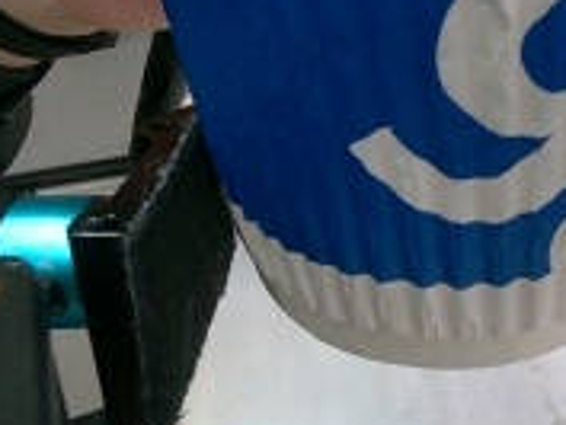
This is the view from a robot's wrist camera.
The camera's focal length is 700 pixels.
the point at <510, 305> vs the point at <231, 337> closest:
The point at <510, 305>.
camera range to the point at <324, 218>:
7.8 cm.
range to the point at <452, 285>:
7.9 cm.
